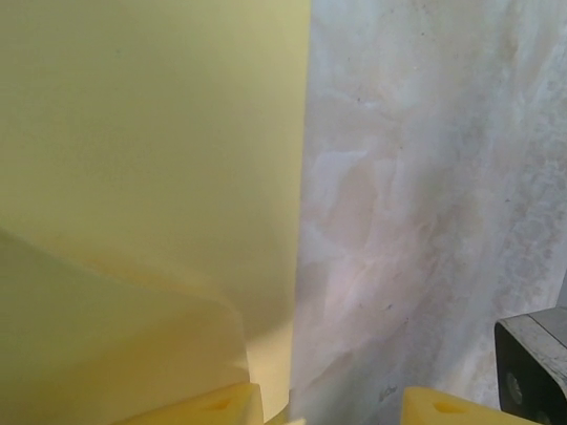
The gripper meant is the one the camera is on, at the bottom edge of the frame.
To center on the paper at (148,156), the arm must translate left.
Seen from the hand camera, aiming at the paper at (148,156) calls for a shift up.
